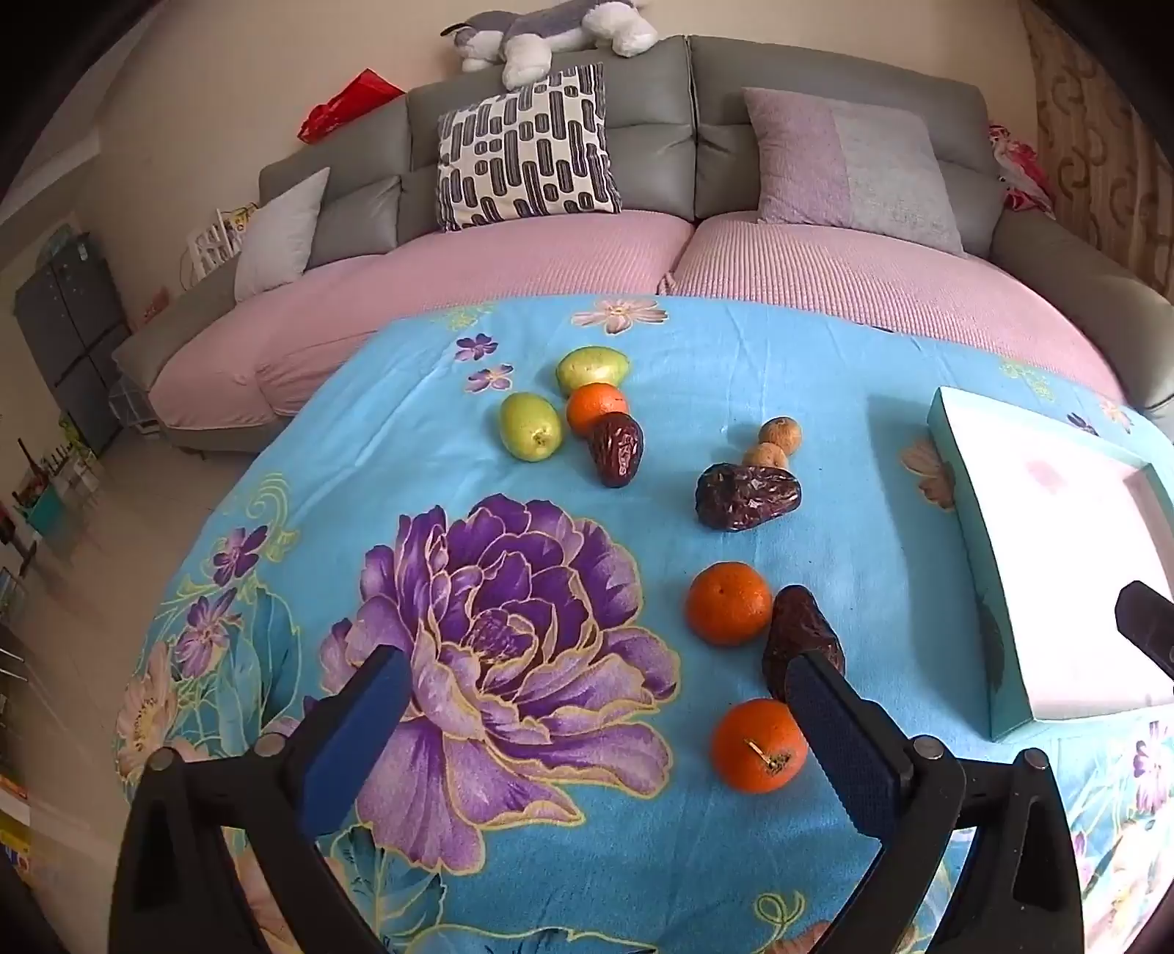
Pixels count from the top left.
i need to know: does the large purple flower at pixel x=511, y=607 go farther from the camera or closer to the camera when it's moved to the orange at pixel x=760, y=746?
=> Closer
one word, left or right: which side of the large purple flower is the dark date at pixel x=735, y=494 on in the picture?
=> Right
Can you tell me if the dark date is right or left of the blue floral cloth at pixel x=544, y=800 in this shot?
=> Right
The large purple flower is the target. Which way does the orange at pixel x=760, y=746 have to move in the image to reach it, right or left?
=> Left
